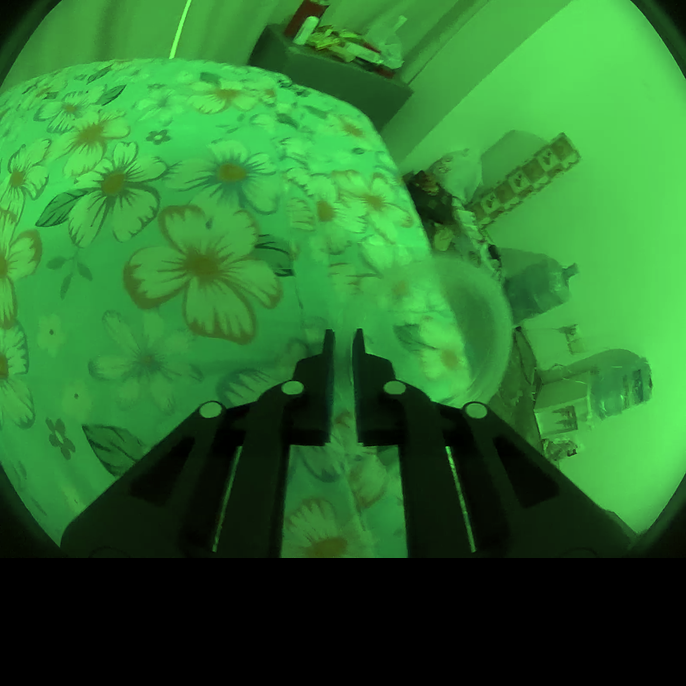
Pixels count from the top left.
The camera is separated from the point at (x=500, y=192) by 1117 millimeters.
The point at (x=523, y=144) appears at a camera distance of 1098 millimeters.
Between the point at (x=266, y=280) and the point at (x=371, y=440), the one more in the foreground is the point at (x=371, y=440).
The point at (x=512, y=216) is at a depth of 1236 millimeters.
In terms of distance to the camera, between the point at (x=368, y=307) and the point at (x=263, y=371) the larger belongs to the point at (x=368, y=307).
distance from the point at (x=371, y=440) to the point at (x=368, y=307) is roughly 98 millimeters
